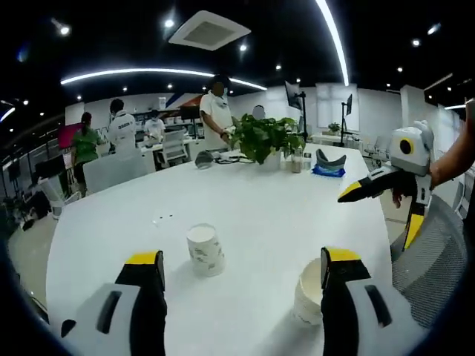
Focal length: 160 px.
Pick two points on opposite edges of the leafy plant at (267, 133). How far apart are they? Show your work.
True size ≈ 20.1 cm
Edge pixels: (266, 157), (269, 118)
Size in pixels = √((269 - 266)² + (157 - 118)²) = 39 px
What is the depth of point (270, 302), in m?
0.188
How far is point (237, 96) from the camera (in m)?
6.443
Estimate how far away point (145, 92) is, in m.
3.931
